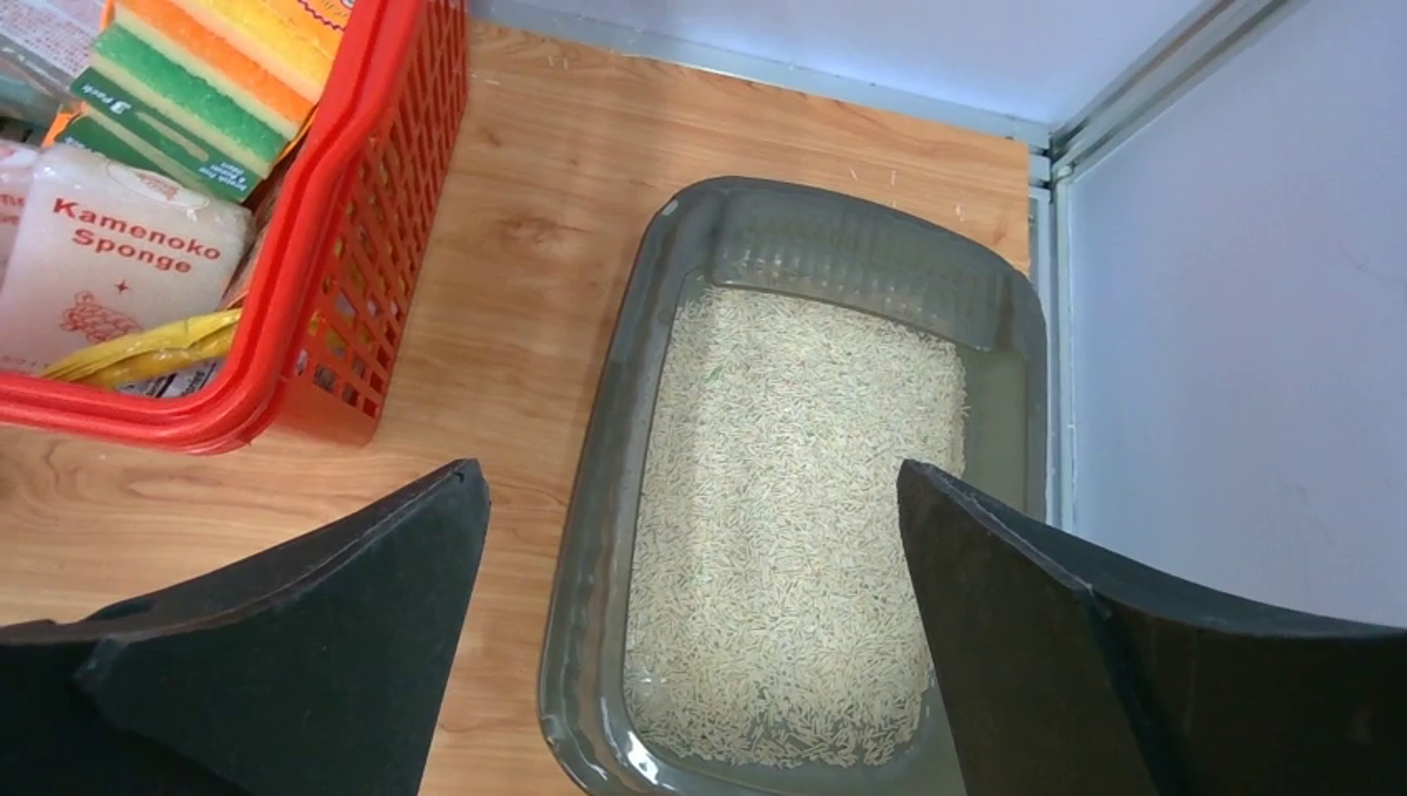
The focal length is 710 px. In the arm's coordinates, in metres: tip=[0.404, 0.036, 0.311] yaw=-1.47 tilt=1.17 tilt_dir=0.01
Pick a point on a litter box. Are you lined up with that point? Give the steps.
Litter box: at (783, 239)
Going straight down, the gripper lands at: (609, 546)
Offset right in the image ≈ 0.099 m
Offset up in the image ≈ 0.179 m
Image right, in the arm's axes = (cos(yaw), sin(yaw)) = (cos(-1.47), sin(-1.47)) = (0.101, -0.995)
Image up, in the arm's axes = (-sin(yaw), cos(yaw)) = (0.995, 0.101)
Move = offset right × image right + offset up × image up = 0.099 × (0.101, -0.995) + 0.179 × (0.995, 0.101) = (0.188, -0.080) m
New position = tip + move = (0.404, 0.036) + (0.188, -0.080) = (0.592, -0.044) m
Distance to move = √(0.188² + (-0.080)²) = 0.204 m
Lined up (within 0.02 m)? 0.204 ≥ 0.02, so no
